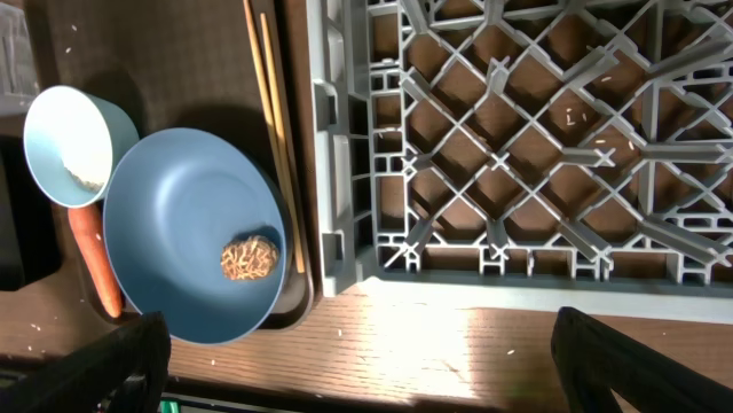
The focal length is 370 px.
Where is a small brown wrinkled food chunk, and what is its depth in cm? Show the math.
Location: (250, 256)
Opposite edges: (250, 238), (250, 279)
Size in the image = 279 - 238 = 41 px
Physical size ≈ 4.0 cm
Depth = focal length × physical size / size in the image = 370 × 4.0 / 41 = 36.1 cm
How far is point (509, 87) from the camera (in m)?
0.29
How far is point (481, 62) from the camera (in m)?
0.29
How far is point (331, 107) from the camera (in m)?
0.25
